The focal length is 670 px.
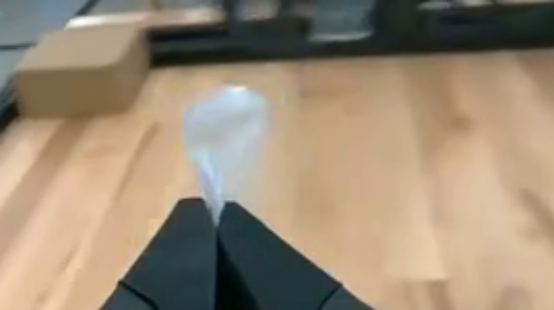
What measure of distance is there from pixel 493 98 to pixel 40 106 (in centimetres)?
39.5

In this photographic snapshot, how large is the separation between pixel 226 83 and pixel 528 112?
10.19 inches

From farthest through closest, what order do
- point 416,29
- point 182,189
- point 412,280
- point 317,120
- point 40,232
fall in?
point 416,29 → point 317,120 → point 182,189 → point 40,232 → point 412,280

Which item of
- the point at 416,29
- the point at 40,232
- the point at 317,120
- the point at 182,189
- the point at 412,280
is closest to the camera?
the point at 412,280

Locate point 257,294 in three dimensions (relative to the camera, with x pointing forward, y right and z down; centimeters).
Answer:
(7.6, -0.2, 1.5)

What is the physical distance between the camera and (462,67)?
2.098 ft

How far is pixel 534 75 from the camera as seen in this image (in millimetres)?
612

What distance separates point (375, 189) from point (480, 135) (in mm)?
105

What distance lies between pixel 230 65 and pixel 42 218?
11.14 inches

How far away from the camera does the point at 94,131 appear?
58.2cm

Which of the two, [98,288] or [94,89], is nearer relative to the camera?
[98,288]

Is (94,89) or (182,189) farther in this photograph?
(94,89)

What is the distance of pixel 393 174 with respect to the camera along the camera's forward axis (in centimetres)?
49.6

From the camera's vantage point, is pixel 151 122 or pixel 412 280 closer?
pixel 412 280

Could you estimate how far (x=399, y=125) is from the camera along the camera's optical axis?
0.556 m

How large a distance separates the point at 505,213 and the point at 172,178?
0.744 ft

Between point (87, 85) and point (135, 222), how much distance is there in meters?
0.187

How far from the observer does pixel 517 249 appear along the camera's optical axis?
16.64 inches

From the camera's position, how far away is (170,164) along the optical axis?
525 mm

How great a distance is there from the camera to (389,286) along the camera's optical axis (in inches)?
15.68

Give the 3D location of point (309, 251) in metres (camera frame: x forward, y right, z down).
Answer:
(0.428, 0.018, 0.059)

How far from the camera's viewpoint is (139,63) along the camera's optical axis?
65.1cm

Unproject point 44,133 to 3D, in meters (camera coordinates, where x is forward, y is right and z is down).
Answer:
(0.585, -0.211, -0.019)
